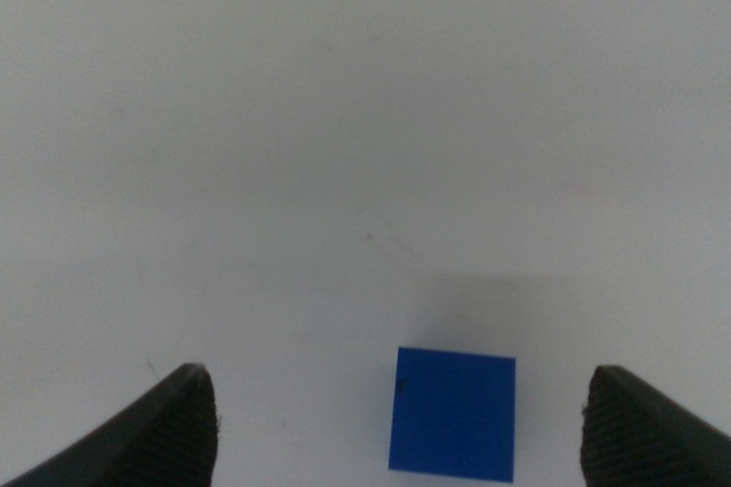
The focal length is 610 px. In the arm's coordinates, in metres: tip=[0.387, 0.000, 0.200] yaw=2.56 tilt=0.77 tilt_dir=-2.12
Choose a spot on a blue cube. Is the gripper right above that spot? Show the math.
Blue cube: pixel (454, 410)
Going straight down, the gripper lands at: (395, 466)
Gap right in the image ≈ 0.025 m
Gap up in the image ≈ 0.021 m
Image right, in the arm's axes = (cos(yaw), sin(yaw)) = (cos(2.56), sin(2.56)) = (-0.836, 0.549)
Image up, in the arm's axes = (-sin(yaw), cos(yaw)) = (-0.549, -0.836)
Move = gap right * image right + gap up * image up = 0.025 * (-0.836, 0.549) + 0.021 * (-0.549, -0.836) = (-0.032, -0.004) m
New position = tip + move = (0.387, 0.000) + (-0.032, -0.004) = (0.355, -0.004) m
Length of the move = sqrt((-0.032)^2 + (-0.004)^2) = 0.032 m
Lined up (within 0.02 m)? 0.032 >= 0.02, so no
